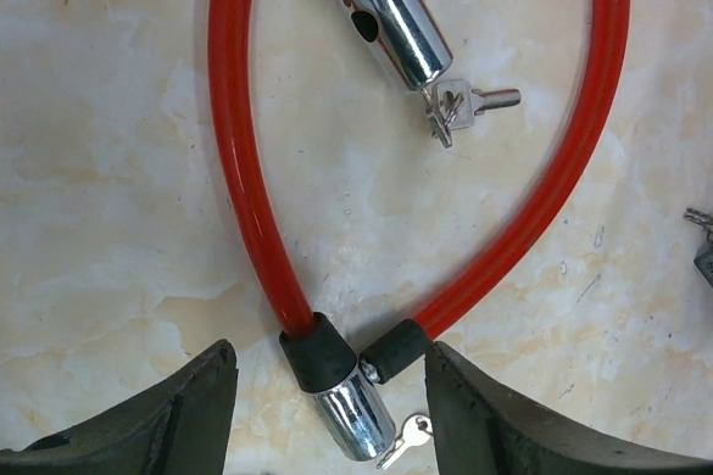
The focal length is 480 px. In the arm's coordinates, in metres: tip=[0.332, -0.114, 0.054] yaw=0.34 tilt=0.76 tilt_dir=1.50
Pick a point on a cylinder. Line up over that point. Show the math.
Cylinder: at (400, 31)
Spot straight below the gripper: (312, 337)
Offset right in the image ~ 0.026 m
Offset up in the image ~ 0.099 m
Image right, in the arm's axes = (cos(yaw), sin(yaw)) = (cos(0.34), sin(0.34)) = (0.943, 0.333)
Image up, in the arm's axes = (-sin(yaw), cos(yaw)) = (-0.333, 0.943)
Move = offset right * image right + offset up * image up = 0.026 * (0.943, 0.333) + 0.099 * (-0.333, 0.943) = (-0.008, 0.102) m
Goal = tip + move = (0.332, -0.114) + (-0.008, 0.102) = (0.324, -0.012) m
Length of the move = sqrt((-0.008)**2 + 0.102**2) = 0.102 m
Already lined up (within 0.02 m)? 0.102 >= 0.02, so no
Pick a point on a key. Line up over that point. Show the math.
Key: at (416, 431)
Spot straight below the gripper: (312, 337)
Offset right in the image ~ 0.057 m
Offset up in the image ~ -0.057 m
Image right, in the arm's axes = (cos(yaw), sin(yaw)) = (cos(0.34), sin(0.34)) = (0.943, 0.333)
Image up, in the arm's axes = (-sin(yaw), cos(yaw)) = (-0.333, 0.943)
Move = offset right * image right + offset up * image up = 0.057 * (0.943, 0.333) + (-0.057) * (-0.333, 0.943) = (0.073, -0.035) m
Goal = tip + move = (0.332, -0.114) + (0.073, -0.035) = (0.405, -0.149) m
Length of the move = sqrt(0.073**2 + (-0.035)**2) = 0.081 m
Already lined up (within 0.02 m)? 0.081 >= 0.02, so no
